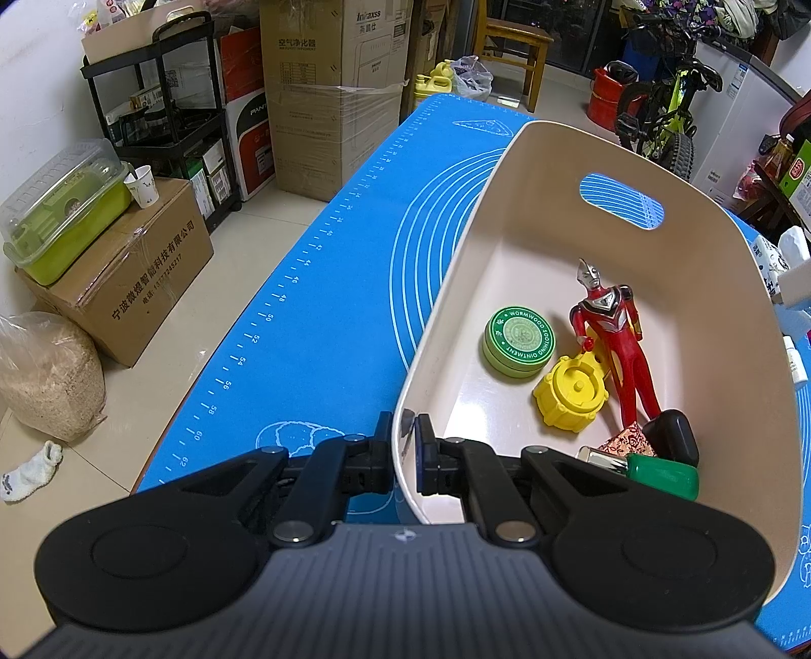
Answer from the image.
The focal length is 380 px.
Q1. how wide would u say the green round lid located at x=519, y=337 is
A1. About 4.7 cm.

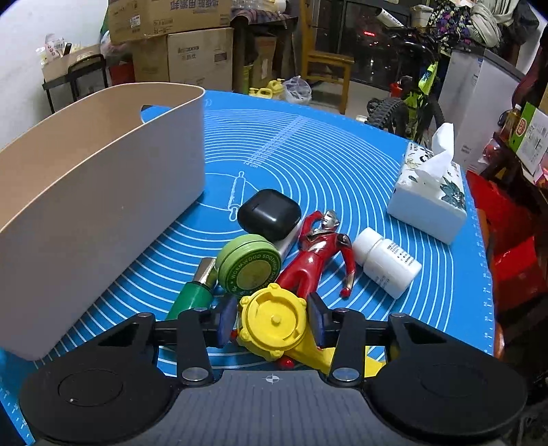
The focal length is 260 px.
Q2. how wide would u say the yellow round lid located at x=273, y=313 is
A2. About 4.4 cm.

